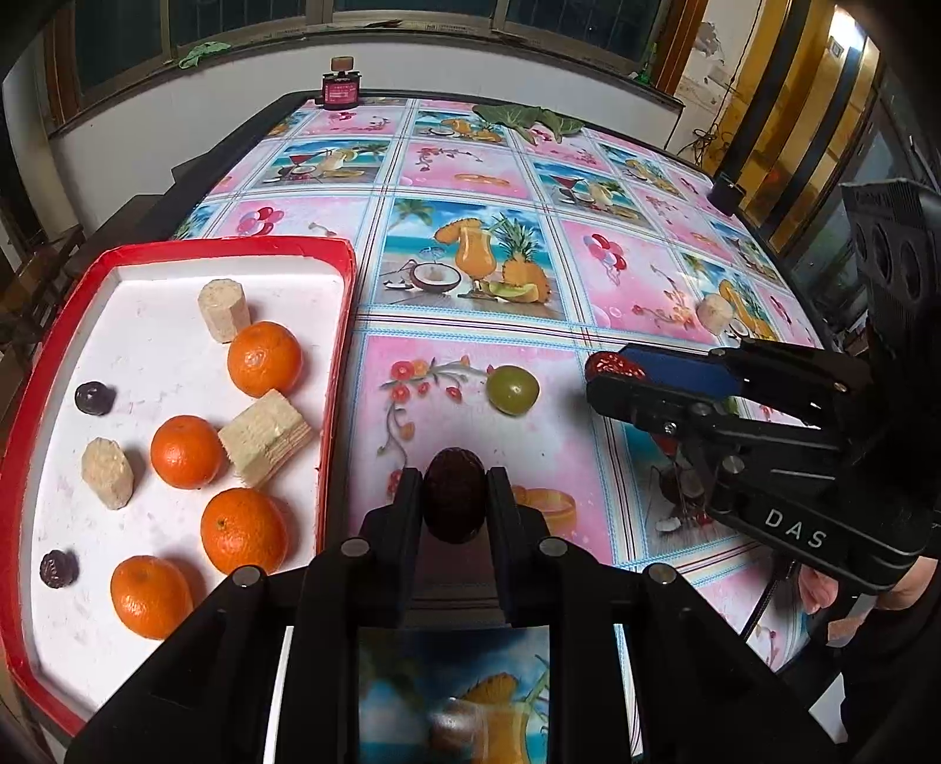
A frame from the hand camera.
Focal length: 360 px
What's the minimum gripper opening that fits around the green round fruit (cm)? Return JSON.
Answer:
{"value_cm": 2.6}
Between the red-rimmed white tray seen at (x=148, y=348) and the green round fruit seen at (x=511, y=385), how far is it (cm)? Return JSON.
Answer:
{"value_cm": 21.3}
How far into the scene is the green round fruit, counting from the camera (cm)? Return JSON.
Answer:
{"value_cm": 17.2}
